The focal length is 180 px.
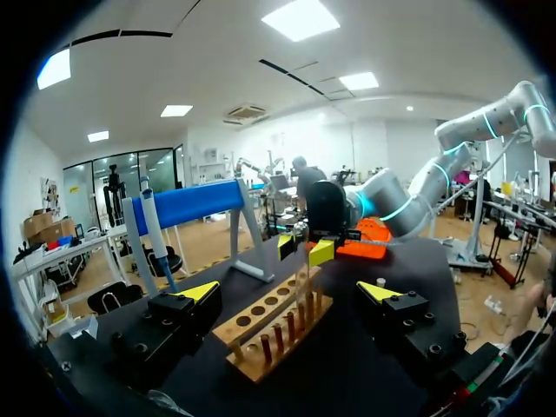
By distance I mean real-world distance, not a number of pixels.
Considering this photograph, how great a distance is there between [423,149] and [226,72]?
487.3cm

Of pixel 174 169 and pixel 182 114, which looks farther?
pixel 174 169

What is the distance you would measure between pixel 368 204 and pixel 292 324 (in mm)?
319

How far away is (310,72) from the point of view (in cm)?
220.6

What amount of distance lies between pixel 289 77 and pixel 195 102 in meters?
1.834

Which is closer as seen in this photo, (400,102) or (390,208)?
(390,208)

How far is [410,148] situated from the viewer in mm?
3913

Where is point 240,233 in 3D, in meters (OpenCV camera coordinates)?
(-0.857, 0.285, 3.286)

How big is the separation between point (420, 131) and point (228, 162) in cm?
548.6

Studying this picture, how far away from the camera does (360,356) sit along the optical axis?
21.9 cm

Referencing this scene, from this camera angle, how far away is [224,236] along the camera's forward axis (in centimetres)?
315.2

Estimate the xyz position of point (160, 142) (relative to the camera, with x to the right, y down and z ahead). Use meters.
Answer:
(-3.925, -2.314, 4.369)

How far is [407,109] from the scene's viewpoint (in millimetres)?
3130

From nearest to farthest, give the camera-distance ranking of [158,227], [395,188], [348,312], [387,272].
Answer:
[158,227] < [348,312] < [395,188] < [387,272]

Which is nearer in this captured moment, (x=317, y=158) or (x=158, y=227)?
(x=158, y=227)

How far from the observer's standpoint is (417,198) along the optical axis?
0.372 metres

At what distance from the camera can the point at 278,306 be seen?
0.260m

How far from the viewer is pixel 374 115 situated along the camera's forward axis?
3978mm

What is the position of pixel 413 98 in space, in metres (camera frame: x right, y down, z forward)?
(2.560, -2.410, 2.477)

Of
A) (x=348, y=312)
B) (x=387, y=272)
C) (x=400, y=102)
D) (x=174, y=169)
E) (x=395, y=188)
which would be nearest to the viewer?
(x=348, y=312)

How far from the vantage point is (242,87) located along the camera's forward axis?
2.532 metres

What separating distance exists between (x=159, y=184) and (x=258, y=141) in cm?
354.4

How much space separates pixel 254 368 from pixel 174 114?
13.937 ft
